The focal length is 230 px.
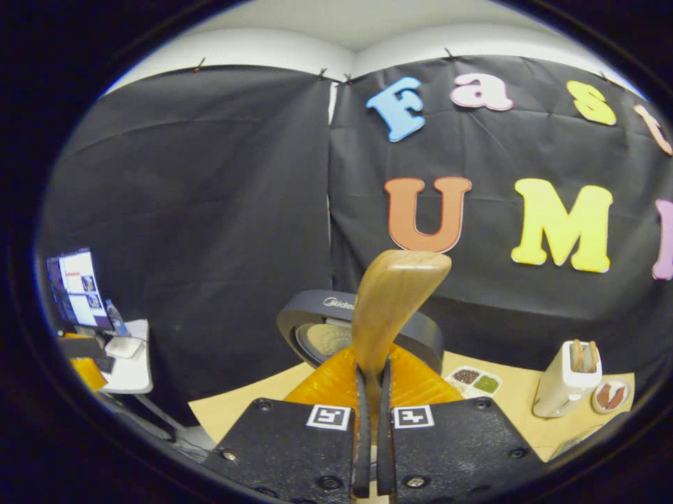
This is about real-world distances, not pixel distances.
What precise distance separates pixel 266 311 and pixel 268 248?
1.258 ft

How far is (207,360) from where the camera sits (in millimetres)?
870

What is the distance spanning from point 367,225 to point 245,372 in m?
1.09

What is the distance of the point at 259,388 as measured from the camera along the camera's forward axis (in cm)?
52.1

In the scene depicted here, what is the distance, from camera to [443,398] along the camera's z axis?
0.223ft

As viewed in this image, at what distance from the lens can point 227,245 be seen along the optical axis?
3.146ft

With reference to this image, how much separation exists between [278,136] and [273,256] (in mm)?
604

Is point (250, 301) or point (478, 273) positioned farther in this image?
point (250, 301)

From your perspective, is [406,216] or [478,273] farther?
[406,216]

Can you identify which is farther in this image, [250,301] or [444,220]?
[250,301]

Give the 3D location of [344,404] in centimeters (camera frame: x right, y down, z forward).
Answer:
(0.0, 7.2, 7.3)

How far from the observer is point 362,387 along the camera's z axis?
88 mm

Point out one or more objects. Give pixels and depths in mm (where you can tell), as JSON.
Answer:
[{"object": "chopstick holder", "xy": [566, 381]}, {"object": "wooden spoon", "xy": [391, 294], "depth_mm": 86}]

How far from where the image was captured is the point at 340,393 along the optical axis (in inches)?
3.26

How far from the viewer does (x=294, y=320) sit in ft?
0.84

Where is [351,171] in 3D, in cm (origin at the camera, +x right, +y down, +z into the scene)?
(5.6, -39.7, 92.0)

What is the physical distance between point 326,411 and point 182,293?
1.03 m

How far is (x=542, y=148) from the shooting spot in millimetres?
426
